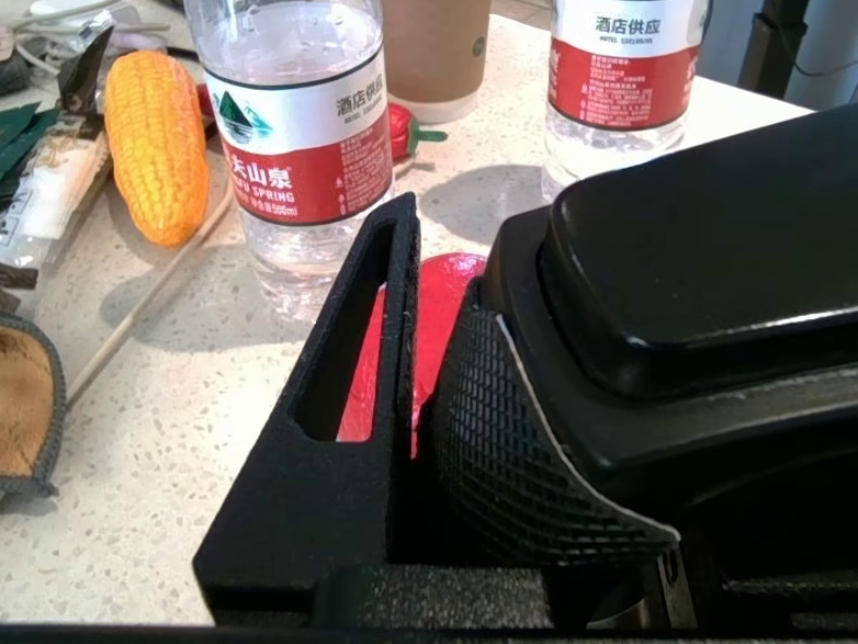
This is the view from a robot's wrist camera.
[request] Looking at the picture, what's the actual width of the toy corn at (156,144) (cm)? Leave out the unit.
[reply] 4.5
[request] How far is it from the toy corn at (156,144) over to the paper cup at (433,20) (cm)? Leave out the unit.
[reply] 15.4
